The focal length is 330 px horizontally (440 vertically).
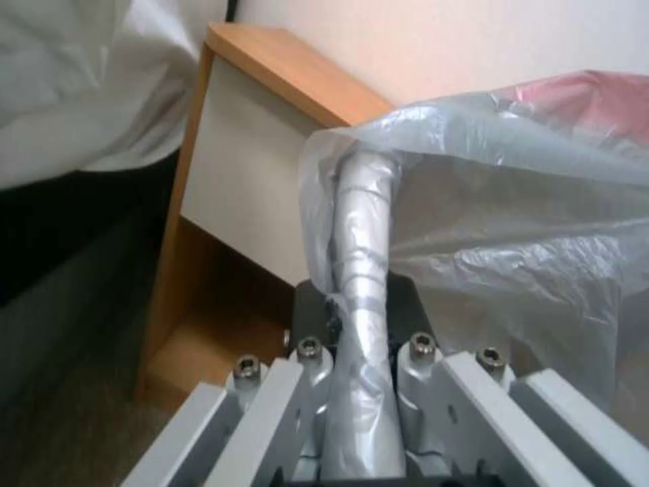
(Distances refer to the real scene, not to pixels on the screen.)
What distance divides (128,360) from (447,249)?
1.860ft

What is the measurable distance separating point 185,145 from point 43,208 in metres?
0.148

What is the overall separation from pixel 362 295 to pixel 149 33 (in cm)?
34.2

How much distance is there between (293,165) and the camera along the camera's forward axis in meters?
0.356

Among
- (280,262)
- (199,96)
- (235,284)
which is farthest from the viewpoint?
(235,284)

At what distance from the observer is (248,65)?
0.319 m

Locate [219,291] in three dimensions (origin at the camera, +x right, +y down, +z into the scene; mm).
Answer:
(-211, 66, 668)

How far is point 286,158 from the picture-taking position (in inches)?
13.95

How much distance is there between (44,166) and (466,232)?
1.014 ft

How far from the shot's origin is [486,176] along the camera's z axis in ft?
0.485

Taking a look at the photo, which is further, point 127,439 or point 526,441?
point 127,439

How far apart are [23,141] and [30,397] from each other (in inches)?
14.16

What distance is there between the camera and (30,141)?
0.242 meters

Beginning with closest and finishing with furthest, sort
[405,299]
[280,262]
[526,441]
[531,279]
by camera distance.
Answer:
[526,441] < [405,299] < [531,279] < [280,262]

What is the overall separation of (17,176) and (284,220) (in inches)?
8.95

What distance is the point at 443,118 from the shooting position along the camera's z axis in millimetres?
137

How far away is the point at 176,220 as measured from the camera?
0.398 meters

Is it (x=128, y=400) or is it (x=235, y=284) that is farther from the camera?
(x=235, y=284)

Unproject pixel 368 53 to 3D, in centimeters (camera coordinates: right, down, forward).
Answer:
(8.1, -26.9, 60.9)

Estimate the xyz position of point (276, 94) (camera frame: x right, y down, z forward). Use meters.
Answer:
(-0.048, -0.115, 0.333)

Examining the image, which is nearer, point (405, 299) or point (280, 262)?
point (405, 299)

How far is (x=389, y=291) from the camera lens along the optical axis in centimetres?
12.7

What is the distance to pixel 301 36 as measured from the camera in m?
0.614
